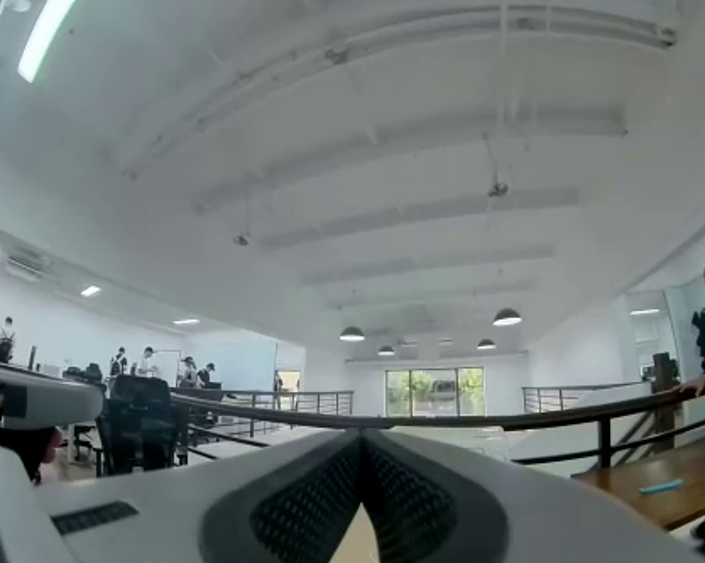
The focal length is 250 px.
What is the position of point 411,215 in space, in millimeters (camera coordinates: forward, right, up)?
(3711, 871, 992)

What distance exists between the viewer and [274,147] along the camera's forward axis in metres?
2.631

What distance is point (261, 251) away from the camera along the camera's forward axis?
4.686 metres

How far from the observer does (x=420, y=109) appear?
2167 mm

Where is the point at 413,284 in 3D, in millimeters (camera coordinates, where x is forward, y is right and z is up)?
(5615, 1362, -65)

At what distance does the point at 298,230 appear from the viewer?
4.201m

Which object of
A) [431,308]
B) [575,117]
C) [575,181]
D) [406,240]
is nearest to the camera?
[575,117]

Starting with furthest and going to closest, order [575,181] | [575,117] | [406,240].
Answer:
1. [406,240]
2. [575,181]
3. [575,117]

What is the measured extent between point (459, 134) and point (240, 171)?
2.480 m

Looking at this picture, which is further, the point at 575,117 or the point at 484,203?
the point at 484,203

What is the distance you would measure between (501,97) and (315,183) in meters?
2.291

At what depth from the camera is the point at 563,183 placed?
2735 mm

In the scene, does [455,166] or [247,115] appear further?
[455,166]

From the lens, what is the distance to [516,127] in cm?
208.5

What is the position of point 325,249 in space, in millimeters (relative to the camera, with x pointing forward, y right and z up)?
(4723, -501, 598)

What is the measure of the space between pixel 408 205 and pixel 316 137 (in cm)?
163.7

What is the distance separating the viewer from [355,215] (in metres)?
3.833

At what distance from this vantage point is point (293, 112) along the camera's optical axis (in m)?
2.231

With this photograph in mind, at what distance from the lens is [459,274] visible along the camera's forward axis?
5034mm

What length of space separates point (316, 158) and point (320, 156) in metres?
0.043

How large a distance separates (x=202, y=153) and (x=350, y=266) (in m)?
3.414

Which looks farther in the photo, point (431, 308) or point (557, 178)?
point (431, 308)

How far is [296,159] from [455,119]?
174.8cm
